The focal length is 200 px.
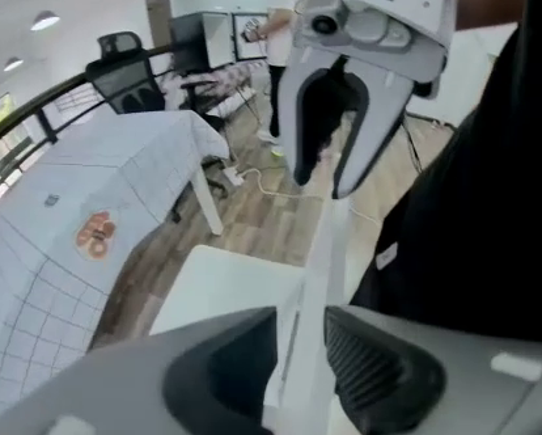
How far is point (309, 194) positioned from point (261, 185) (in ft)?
1.256

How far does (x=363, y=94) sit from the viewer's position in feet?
0.361

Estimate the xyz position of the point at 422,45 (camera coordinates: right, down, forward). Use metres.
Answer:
(0.084, -0.100, 0.070)

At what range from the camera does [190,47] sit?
1194 millimetres

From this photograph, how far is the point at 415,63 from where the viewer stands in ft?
0.252

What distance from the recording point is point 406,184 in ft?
4.636

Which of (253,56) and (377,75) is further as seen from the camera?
(253,56)

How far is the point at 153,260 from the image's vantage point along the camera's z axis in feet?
3.935

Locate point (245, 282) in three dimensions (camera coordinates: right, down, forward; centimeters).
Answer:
(-7.8, 19.3, 57.6)

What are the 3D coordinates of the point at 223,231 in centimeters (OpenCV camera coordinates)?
(-30.9, 8.9, 127.0)

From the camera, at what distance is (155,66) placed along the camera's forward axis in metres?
1.244

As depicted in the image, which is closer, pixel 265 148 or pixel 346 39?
pixel 346 39

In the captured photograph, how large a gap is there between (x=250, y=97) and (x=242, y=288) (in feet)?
10.035

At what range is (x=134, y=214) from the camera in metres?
0.565

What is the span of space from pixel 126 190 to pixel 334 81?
61.6 cm

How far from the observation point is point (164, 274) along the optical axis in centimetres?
113.1

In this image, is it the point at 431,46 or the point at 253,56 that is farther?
the point at 253,56

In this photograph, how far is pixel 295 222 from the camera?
1271 mm

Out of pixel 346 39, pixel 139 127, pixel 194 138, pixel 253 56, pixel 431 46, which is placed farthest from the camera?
pixel 253 56

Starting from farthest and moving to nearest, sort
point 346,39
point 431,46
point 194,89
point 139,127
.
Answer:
point 194,89, point 139,127, point 346,39, point 431,46

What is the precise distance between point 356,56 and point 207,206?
1.048 m

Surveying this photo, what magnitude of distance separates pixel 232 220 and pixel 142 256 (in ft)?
2.184

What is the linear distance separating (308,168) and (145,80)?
1.521m
